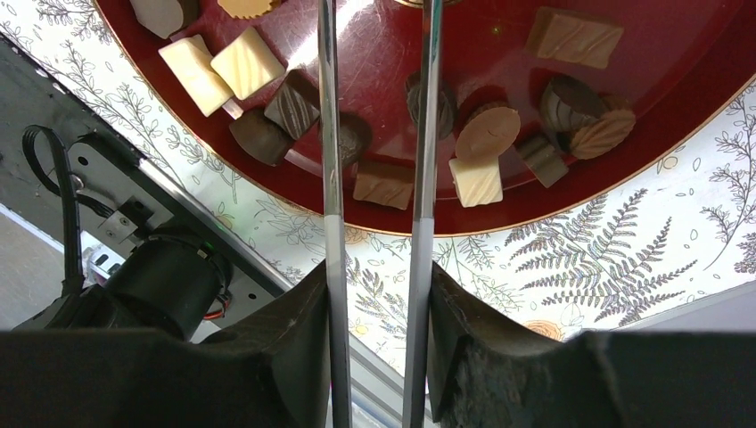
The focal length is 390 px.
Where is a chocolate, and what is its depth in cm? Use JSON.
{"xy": [573, 37], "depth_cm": 16.6}
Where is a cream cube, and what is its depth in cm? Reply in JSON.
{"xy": [248, 66], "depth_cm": 18.6}
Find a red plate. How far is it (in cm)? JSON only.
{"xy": [684, 58], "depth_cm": 18.1}
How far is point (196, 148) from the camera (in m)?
0.237
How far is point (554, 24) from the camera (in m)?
0.164
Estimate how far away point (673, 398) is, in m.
0.031
